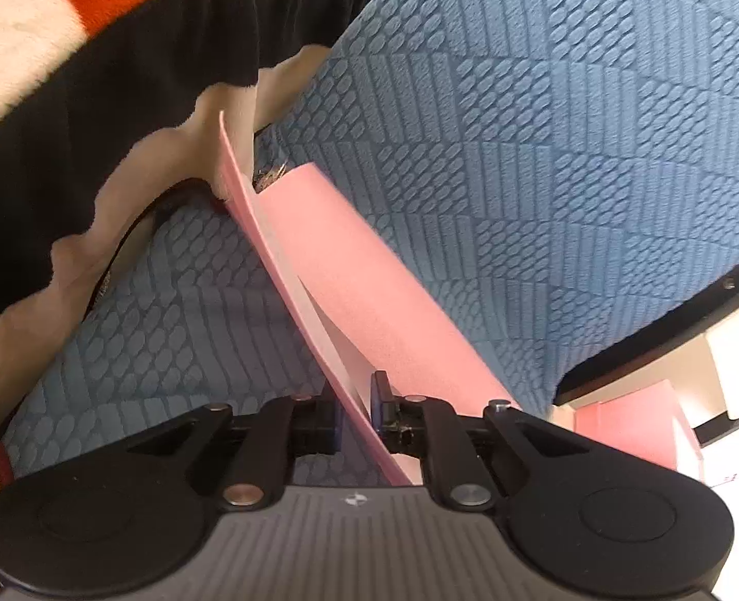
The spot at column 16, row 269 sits 11 centimetres from the camera.
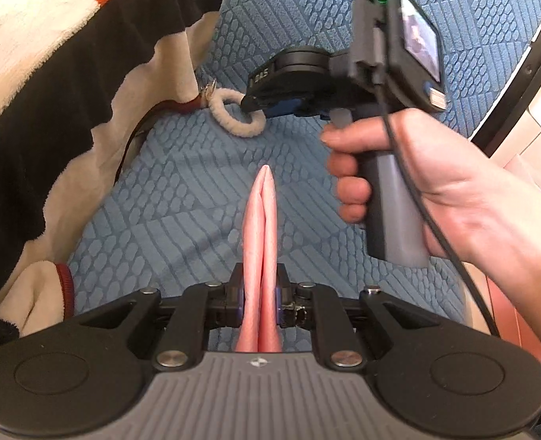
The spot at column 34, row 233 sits 15 centimetres from the camera.
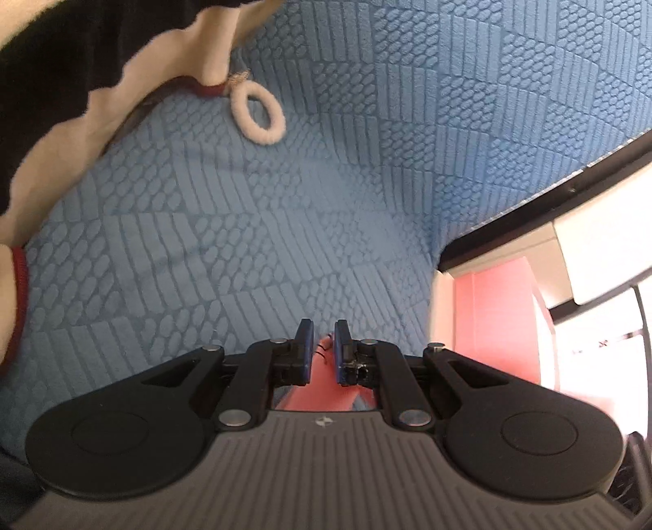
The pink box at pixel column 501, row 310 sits 38 centimetres from the camera.
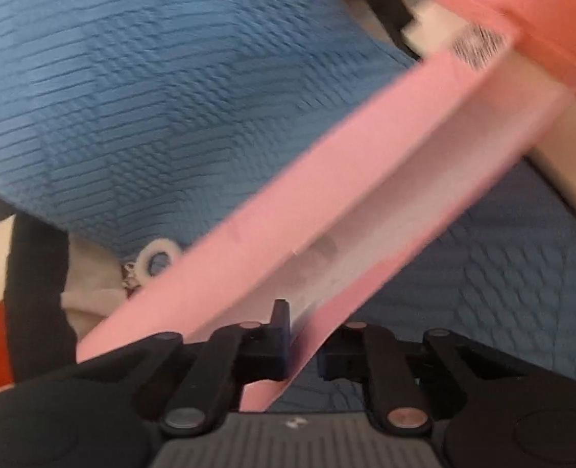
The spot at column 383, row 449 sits 5 centimetres from the camera.
